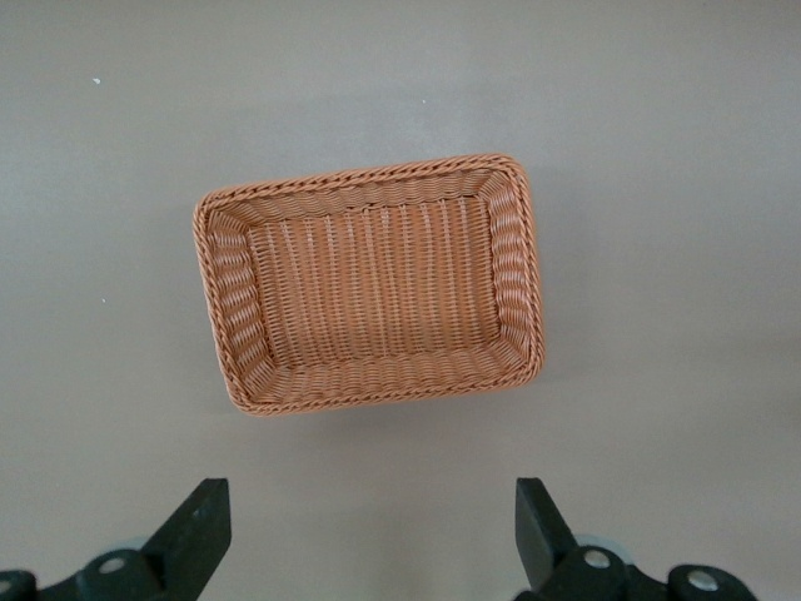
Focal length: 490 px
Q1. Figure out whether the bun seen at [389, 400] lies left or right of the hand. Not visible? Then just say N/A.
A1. N/A

Q2. What left-right shift would put the TCP in line with the brown basket seen at [239, 363]? Not visible? Then just say N/A.
A2. 17.1 cm to the left

